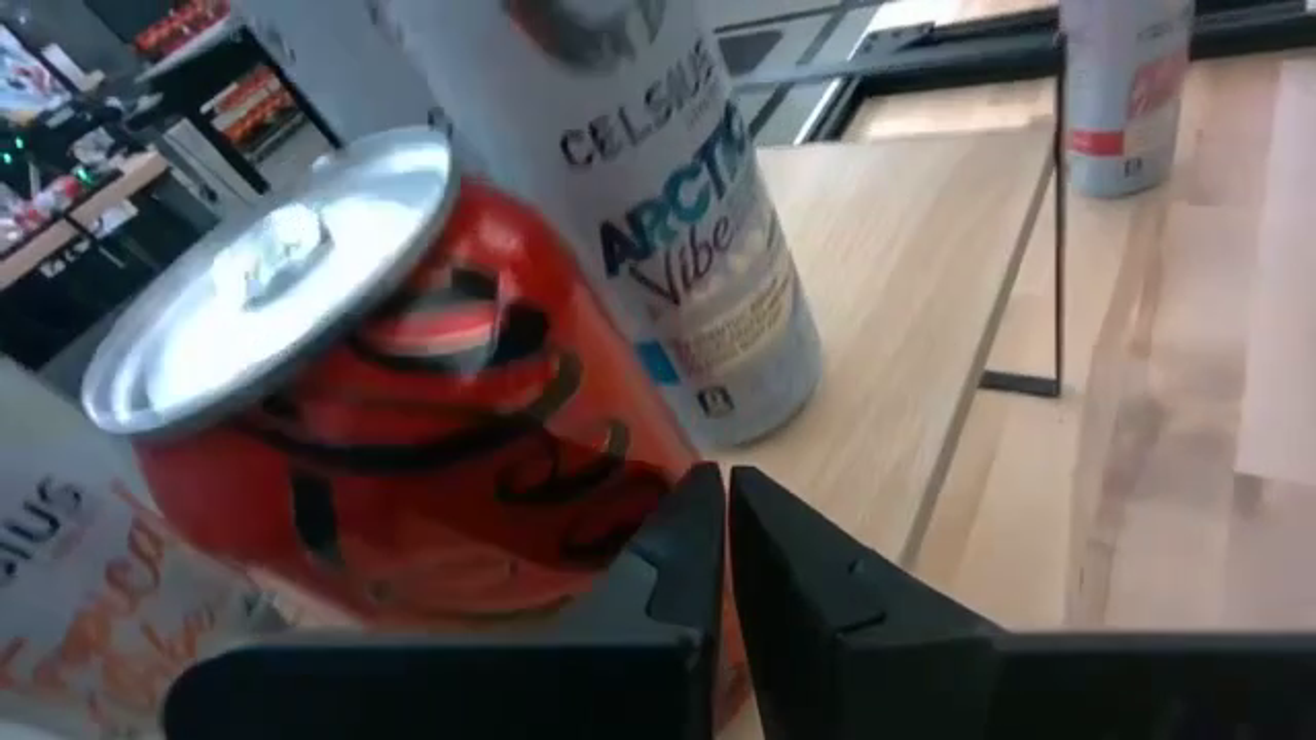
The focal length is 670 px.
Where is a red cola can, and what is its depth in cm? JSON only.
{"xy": [367, 381], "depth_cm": 7.5}
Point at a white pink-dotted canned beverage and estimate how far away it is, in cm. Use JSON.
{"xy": [1131, 33], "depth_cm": 32.4}
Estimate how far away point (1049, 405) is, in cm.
32.2
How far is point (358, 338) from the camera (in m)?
0.075
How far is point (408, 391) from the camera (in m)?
0.077
